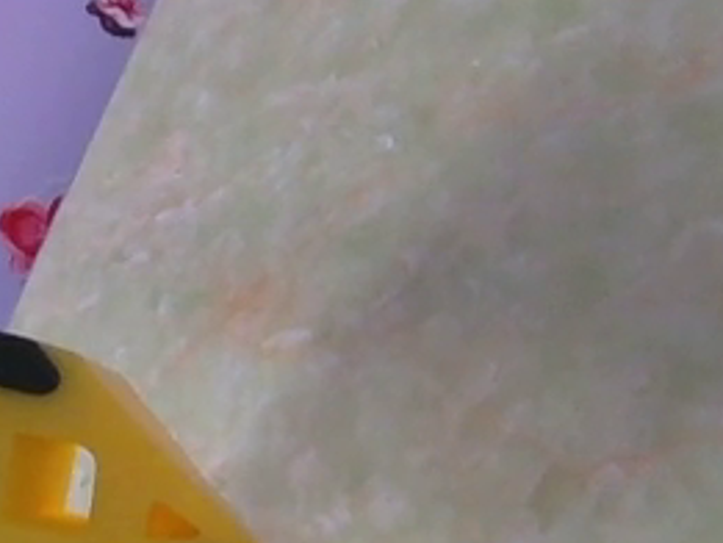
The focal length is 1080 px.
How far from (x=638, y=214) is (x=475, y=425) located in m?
0.078

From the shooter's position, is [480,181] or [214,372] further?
[214,372]

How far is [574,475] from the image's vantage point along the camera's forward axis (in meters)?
0.303

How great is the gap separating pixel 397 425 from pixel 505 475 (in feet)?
0.173

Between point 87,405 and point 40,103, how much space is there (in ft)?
2.264

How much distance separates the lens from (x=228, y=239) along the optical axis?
1.634ft

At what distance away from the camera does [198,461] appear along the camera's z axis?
0.437m

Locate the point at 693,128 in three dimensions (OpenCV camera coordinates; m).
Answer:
(0.094, -0.040, 0.331)

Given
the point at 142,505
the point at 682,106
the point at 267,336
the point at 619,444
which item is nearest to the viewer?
the point at 142,505

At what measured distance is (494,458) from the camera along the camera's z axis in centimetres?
32.6

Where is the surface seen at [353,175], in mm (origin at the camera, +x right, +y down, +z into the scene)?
(-5, -38, 449)

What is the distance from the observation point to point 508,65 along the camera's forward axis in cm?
40.7

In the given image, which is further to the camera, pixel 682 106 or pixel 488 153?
pixel 488 153

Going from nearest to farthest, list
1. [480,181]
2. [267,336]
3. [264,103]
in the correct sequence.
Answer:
[480,181] < [267,336] < [264,103]

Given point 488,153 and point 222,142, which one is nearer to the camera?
point 488,153

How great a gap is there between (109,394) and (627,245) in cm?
23.4

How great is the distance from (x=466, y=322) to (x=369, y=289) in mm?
56

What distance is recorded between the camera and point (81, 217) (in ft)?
2.109

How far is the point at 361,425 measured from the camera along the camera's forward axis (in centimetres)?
37.4

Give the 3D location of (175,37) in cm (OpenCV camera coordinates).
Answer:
(-11.3, -14.1, 65.6)

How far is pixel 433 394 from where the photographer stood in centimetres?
35.6

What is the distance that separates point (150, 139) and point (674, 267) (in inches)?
14.63

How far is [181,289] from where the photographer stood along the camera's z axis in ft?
1.678
